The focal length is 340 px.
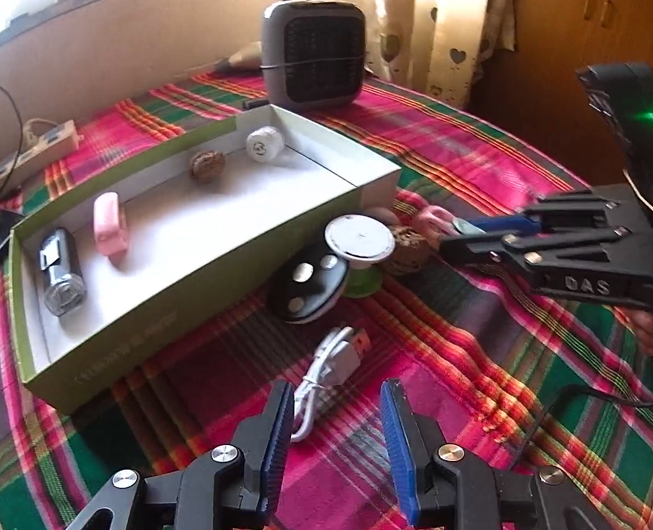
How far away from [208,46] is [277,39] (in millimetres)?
329

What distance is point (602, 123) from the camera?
2.151 ft

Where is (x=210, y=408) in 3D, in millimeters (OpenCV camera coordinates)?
(-52, 62, 133)

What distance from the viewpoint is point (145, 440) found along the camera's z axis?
0.390ft

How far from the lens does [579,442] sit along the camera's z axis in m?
0.120

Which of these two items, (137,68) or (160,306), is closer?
(160,306)

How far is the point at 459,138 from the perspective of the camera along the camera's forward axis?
0.340 meters

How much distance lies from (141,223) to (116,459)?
0.157m

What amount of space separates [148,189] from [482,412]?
271mm

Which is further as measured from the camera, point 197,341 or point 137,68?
point 137,68

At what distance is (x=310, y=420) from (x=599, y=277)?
13.6cm

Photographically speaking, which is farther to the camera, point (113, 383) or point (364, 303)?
point (364, 303)

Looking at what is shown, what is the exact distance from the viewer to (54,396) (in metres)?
0.107

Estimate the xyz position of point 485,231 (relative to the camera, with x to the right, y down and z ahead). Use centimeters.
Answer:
(9.8, -2.3, 19.4)

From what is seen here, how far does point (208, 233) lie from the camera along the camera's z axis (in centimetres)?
20.7

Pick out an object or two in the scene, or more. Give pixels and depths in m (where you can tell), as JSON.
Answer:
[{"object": "pink clip", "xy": [108, 222], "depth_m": 0.181}, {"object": "white cap", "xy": [263, 143], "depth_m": 0.252}, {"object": "walnut", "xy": [206, 166], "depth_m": 0.230}, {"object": "white USB cable", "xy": [331, 369]}, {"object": "silver-black cylinder", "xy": [60, 278], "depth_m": 0.150}, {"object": "shallow green-and-white box", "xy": [205, 281], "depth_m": 0.147}]

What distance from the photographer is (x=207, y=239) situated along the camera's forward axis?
0.203 m

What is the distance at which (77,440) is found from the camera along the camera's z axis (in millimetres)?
112
